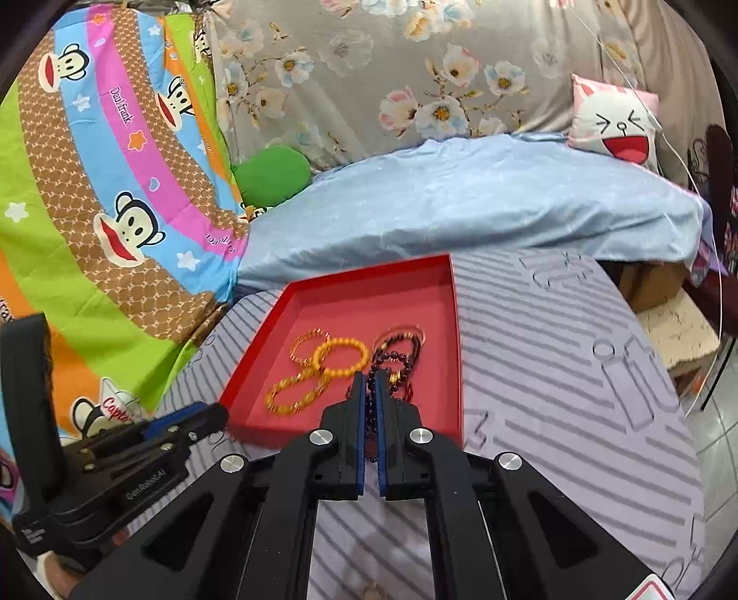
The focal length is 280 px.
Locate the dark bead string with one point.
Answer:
(370,416)

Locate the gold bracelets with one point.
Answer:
[342, 356]

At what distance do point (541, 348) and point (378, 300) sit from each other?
0.224 meters

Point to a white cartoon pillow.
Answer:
(618,125)

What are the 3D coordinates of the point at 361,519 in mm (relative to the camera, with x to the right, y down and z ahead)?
(-7, 163, 180)

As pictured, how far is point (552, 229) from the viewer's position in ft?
1.396

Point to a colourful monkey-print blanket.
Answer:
(116, 185)

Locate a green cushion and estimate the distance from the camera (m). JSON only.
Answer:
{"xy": [272, 173], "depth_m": 1.038}

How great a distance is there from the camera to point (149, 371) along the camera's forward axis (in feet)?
1.296

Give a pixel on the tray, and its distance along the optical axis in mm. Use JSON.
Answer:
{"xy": [369, 273], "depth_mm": 385}

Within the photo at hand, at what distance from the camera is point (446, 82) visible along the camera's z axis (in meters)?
0.833

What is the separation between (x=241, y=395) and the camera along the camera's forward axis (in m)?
0.293

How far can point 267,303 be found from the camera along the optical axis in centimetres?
50.2

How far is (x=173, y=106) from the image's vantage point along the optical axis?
0.583 meters

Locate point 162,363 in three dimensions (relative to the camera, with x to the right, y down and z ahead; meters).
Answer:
(-0.385, 0.097, 0.419)

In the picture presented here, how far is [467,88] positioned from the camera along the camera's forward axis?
83.7 cm

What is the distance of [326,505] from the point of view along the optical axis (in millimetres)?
196

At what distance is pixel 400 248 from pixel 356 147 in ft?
2.798

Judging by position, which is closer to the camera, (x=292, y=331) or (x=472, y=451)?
(x=472, y=451)

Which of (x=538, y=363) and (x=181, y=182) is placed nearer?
(x=538, y=363)

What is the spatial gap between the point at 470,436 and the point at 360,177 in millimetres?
975

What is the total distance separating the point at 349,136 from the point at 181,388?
113.2 cm

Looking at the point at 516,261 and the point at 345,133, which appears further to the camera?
the point at 345,133
